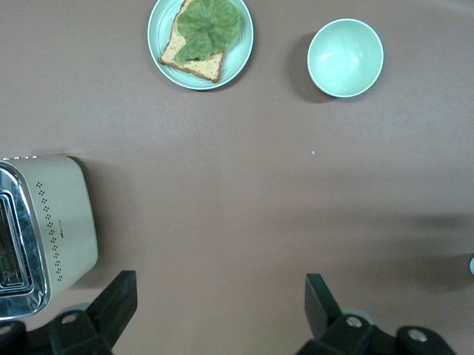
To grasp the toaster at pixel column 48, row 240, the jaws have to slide left.
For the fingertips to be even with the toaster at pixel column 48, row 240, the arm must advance 11 inches.
